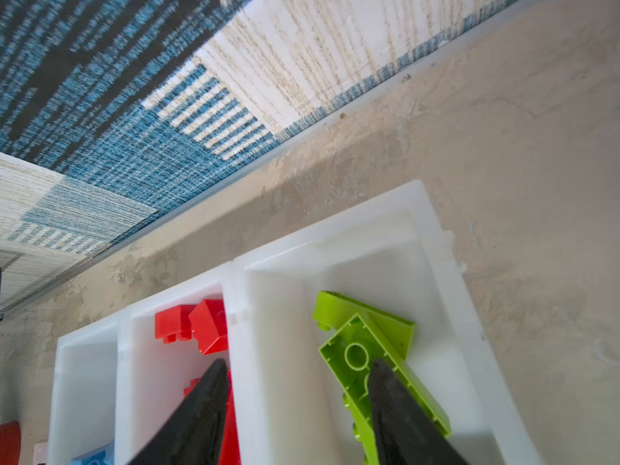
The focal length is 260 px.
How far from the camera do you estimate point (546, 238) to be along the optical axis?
6.46 inches

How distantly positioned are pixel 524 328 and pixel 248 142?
0.28 metres

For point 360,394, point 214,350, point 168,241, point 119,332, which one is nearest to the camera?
point 360,394

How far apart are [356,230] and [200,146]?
22.7 cm

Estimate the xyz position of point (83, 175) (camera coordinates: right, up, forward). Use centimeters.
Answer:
(-25.8, 6.1, 28.5)

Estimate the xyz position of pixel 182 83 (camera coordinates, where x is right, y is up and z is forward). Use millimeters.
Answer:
(-110, 120, 219)

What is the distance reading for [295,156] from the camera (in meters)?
0.26

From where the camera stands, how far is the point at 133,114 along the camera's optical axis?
0.765 feet

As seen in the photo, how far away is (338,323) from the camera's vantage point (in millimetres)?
175

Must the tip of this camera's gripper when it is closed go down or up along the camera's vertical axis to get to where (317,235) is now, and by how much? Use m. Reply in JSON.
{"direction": "up", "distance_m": 0.048}

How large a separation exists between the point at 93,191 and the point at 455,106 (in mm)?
395

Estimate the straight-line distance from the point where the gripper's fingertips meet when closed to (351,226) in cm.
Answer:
7.3

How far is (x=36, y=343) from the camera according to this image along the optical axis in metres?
0.46

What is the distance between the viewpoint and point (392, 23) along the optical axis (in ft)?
0.70

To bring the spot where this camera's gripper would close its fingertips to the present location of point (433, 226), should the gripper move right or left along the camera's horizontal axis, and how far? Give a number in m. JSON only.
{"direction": "right", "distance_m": 0.061}

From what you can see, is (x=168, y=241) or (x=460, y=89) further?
(x=168, y=241)

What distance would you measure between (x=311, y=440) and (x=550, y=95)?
0.26 m

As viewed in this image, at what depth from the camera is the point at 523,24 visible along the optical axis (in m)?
0.19

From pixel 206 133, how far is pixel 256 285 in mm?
186

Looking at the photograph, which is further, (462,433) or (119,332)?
(119,332)

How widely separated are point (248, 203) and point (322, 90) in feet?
0.42

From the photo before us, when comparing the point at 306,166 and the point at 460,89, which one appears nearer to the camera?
the point at 460,89

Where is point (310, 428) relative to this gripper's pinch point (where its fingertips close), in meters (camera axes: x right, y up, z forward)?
(0.005, -0.066, 0.071)

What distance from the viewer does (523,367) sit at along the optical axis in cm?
15.7

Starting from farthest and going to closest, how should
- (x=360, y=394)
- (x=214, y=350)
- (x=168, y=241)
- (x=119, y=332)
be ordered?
(x=168, y=241) → (x=119, y=332) → (x=214, y=350) → (x=360, y=394)

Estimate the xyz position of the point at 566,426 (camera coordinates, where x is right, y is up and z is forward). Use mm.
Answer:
(135, -96, 145)

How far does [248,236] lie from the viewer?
0.27 metres
